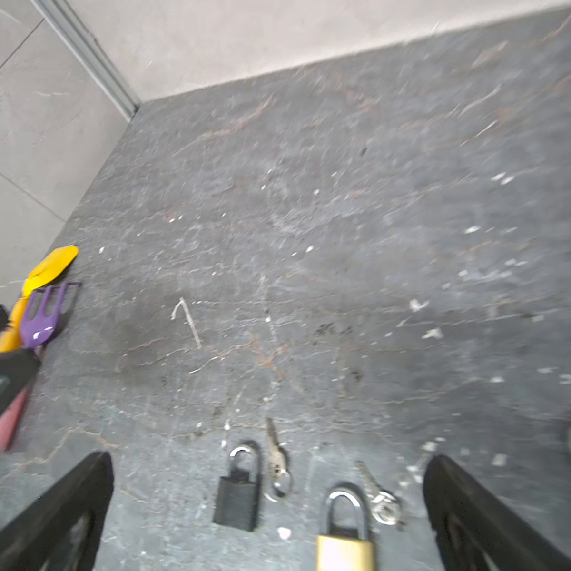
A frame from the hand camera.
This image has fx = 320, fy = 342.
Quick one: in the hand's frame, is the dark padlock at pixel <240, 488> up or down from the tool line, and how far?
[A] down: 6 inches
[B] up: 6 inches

A

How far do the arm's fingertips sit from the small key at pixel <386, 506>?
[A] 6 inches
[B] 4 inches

A

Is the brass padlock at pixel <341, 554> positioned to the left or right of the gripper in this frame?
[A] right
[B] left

A

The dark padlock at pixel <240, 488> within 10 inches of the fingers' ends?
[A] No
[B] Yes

B

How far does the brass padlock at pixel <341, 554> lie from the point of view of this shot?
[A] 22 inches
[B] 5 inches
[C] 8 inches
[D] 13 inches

C

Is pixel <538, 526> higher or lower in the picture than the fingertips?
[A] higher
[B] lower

B

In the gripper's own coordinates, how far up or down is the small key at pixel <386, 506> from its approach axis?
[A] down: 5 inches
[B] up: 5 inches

A

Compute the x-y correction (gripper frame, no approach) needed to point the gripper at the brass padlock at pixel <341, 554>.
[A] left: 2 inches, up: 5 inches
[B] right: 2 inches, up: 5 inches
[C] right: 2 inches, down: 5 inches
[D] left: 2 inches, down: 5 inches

C

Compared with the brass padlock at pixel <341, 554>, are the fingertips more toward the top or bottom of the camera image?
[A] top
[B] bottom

A

